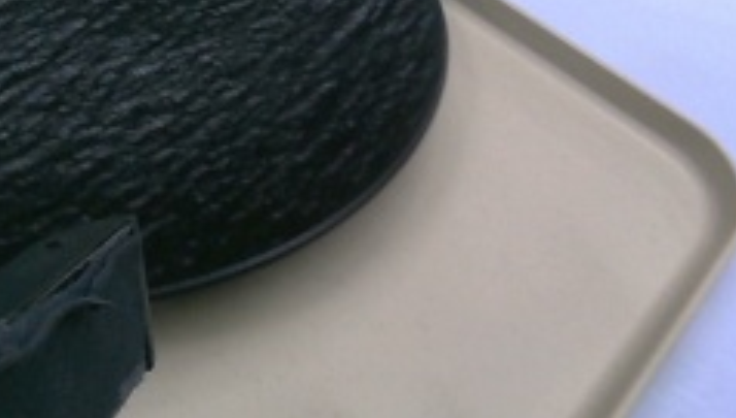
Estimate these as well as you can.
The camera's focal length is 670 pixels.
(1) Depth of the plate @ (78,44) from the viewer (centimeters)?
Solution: Roughly 21.8 cm.
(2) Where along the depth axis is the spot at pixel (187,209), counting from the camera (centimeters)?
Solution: Roughly 18.0 cm.
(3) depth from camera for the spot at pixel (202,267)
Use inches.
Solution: Roughly 6.3 in.
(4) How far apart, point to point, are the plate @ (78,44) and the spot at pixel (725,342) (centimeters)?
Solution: Roughly 21.7 cm.
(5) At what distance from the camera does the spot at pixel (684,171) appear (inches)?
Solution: Roughly 8.7 in.
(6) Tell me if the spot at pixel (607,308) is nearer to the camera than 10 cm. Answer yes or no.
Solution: No.
